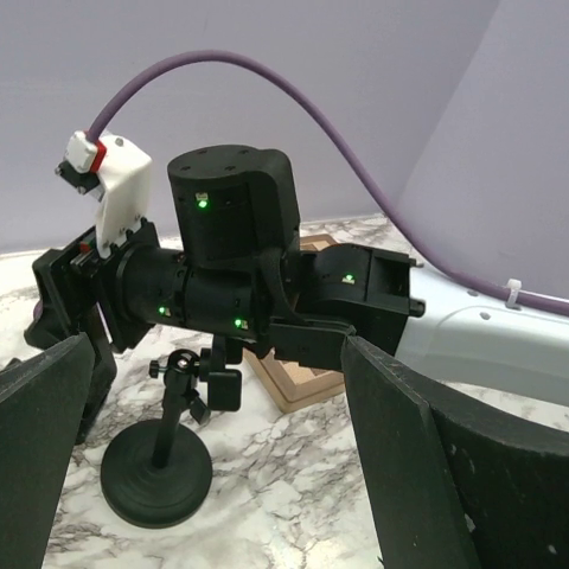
In a left-to-right scan of the image, is the round-based stand at pixel x=152, y=497 met before or after the midpoint?
1. after
2. before
Answer: 2
Suppose the round-base phone stand at pixel x=157, y=468 gets bumped leftward in the photo. Does that move it toward the centre?
1. yes
2. no
Answer: 2
